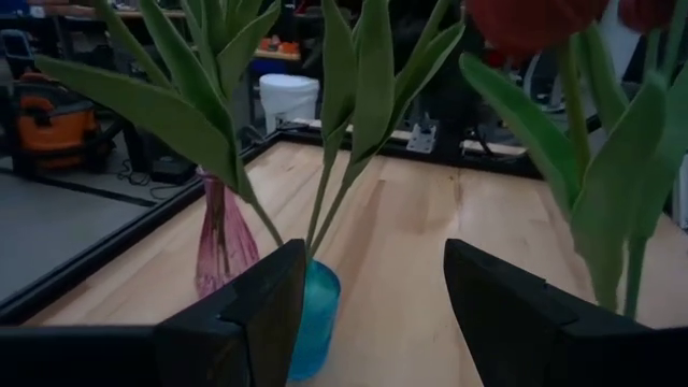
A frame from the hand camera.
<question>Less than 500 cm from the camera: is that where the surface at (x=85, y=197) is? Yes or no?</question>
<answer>Yes.</answer>
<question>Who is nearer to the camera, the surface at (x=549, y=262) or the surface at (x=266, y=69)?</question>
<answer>The surface at (x=549, y=262).</answer>
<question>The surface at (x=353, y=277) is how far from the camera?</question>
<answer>Approx. 40.3 cm.</answer>
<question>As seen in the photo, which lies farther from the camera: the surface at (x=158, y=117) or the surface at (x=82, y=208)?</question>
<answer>The surface at (x=82, y=208).</answer>
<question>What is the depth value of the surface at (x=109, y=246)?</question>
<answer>Approx. 40.6 cm.</answer>
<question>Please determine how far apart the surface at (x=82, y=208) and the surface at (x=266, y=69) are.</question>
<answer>Approx. 182.5 cm.</answer>
